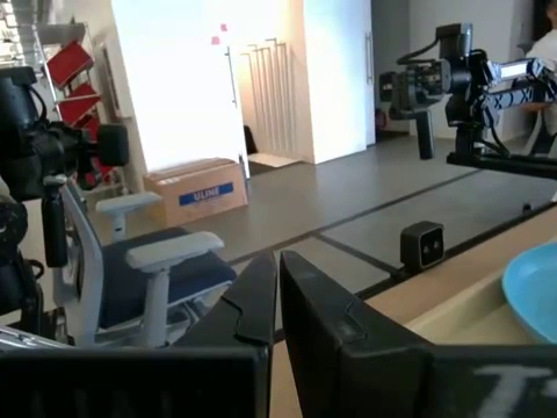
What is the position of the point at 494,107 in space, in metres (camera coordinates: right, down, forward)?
(0.488, -0.230, 0.896)

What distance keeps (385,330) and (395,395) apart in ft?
0.066

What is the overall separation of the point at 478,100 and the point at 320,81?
3.581 m

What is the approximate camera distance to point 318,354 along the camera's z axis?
2.88 inches

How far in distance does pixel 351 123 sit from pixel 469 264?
14.187 feet

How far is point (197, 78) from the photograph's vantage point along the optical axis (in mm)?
3656

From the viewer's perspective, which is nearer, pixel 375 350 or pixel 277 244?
pixel 375 350

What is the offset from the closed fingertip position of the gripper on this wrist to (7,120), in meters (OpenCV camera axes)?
(-0.340, -0.130, 0.336)

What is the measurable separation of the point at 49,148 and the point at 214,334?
513mm

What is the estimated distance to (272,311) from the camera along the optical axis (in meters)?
0.071

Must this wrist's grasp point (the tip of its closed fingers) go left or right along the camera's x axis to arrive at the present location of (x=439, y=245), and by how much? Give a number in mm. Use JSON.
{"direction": "right", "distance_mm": 196}

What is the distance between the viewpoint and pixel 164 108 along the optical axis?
351.2 centimetres

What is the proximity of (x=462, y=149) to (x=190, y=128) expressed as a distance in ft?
10.256

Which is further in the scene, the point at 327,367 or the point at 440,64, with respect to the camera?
the point at 440,64

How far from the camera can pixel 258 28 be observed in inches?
170.45

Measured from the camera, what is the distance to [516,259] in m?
0.408

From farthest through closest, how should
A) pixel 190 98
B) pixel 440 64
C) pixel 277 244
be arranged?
pixel 190 98, pixel 277 244, pixel 440 64

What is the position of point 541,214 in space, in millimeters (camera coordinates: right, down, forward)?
(400, 8, 609)

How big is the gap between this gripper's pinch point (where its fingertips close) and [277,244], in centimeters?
258.1

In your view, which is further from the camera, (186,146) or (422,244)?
(186,146)

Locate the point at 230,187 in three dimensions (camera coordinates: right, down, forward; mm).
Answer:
(-456, -201, 3538)

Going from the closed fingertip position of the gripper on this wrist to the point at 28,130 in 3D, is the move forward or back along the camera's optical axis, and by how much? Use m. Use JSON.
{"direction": "forward", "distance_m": 0.350}

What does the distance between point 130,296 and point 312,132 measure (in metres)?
3.649

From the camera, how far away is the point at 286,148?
15.382 feet

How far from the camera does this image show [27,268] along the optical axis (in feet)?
1.594

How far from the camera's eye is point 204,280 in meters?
1.097

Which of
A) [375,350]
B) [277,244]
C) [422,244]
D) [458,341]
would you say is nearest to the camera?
[375,350]
